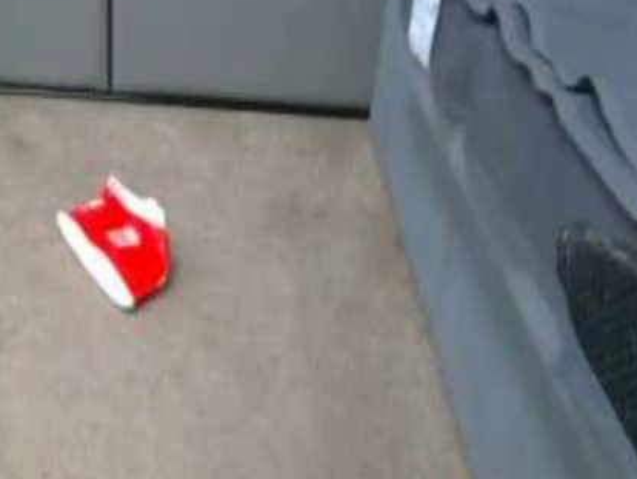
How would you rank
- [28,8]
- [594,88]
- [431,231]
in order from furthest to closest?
[28,8], [431,231], [594,88]

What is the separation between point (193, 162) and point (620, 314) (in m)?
0.950

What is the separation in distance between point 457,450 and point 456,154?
209 millimetres

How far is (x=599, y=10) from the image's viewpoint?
62.0cm

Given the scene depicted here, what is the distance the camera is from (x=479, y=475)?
676 mm

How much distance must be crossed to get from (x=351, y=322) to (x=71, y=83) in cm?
56.4

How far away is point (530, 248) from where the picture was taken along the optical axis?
1.684 feet

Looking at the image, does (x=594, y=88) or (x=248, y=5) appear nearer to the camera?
(x=594, y=88)

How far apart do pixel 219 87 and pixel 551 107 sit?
2.363 ft

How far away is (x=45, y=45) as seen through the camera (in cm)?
109.2

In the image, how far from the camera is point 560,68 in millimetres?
524

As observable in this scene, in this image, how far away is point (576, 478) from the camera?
489mm

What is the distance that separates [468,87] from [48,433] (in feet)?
1.394

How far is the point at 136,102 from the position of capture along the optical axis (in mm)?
1140

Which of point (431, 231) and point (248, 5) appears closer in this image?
point (431, 231)

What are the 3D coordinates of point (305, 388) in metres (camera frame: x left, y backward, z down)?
(0.016, -0.743, 0.111)

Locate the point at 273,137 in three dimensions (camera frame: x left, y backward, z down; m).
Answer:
(0.072, -1.120, -0.111)

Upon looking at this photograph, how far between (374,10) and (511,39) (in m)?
0.586

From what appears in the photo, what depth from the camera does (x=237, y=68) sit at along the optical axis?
114.6cm

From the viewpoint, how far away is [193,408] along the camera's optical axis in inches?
27.60

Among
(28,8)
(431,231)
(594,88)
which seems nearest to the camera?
(594,88)

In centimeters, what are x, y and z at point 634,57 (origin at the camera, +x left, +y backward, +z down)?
(-20.9, -55.2, -9.1)
